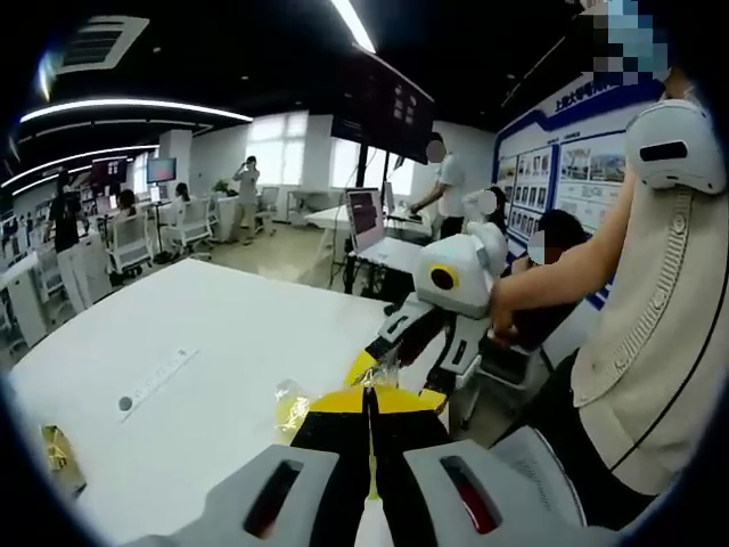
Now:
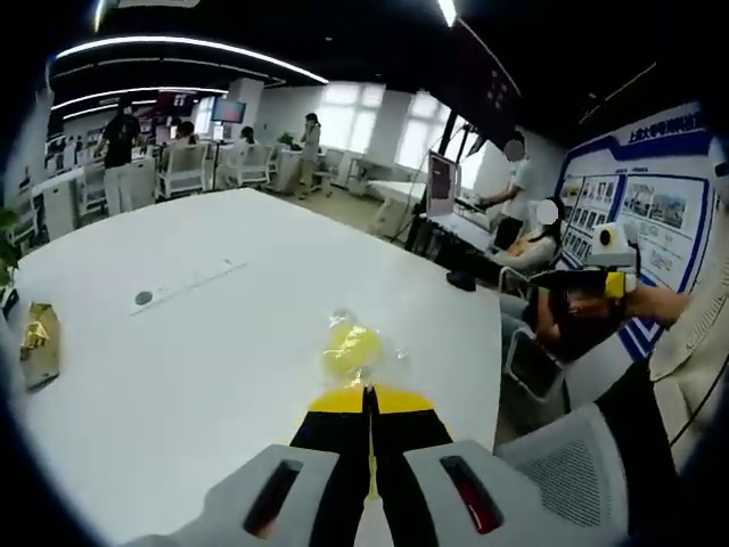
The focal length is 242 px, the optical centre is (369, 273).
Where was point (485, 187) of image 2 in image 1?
[420, 188]
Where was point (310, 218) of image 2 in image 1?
[250, 281]
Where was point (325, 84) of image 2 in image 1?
[249, 122]
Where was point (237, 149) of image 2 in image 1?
[175, 209]
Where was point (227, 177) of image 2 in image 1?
[171, 239]
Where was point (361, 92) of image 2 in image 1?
[285, 123]
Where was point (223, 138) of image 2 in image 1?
[160, 199]
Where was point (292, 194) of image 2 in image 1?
[236, 241]
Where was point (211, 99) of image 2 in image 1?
[145, 156]
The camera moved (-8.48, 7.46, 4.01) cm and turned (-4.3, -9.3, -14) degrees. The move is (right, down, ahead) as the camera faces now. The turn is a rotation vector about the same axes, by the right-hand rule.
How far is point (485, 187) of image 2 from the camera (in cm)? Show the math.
Match in image 1: (420, 188)
Lens distortion: too large to triangulate
Estimated depth ≈ 400.1 cm
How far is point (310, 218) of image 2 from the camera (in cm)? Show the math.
Match in image 1: (250, 281)
Lens distortion: too large to triangulate
Estimated depth ≈ 85.7 cm
